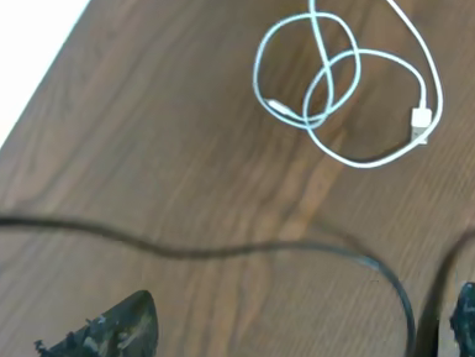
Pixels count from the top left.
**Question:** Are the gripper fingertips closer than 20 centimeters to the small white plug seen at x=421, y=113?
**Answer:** no

